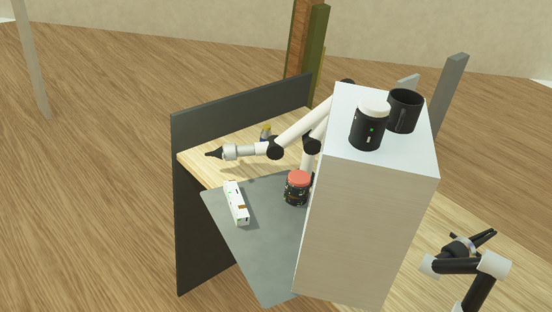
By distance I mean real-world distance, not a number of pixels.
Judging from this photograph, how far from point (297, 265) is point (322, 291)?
114 mm

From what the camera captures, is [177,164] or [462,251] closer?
[462,251]

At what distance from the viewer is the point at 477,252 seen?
120.5 centimetres

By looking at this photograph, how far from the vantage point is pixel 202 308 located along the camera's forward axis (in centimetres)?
211.4

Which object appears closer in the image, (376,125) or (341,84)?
(376,125)

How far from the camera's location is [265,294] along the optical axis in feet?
3.81

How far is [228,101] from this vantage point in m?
1.65

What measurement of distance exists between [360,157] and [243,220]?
561 millimetres

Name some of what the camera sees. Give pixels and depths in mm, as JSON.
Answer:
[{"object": "box", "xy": [236, 203], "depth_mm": 1380}, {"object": "mug", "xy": [402, 112], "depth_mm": 935}, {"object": "jar", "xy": [369, 123], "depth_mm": 867}]

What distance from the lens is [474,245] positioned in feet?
4.00

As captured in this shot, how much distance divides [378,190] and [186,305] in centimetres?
153.0

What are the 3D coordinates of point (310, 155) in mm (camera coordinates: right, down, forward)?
(118, -1, 1464)

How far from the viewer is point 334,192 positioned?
94.1 cm

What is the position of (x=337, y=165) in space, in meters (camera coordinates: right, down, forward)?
(0.130, 0.020, 0.898)

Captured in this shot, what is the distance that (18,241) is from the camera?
2304 mm

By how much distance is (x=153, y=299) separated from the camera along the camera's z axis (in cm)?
212.0

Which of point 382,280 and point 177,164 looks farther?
point 177,164

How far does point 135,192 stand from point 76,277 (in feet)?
2.21
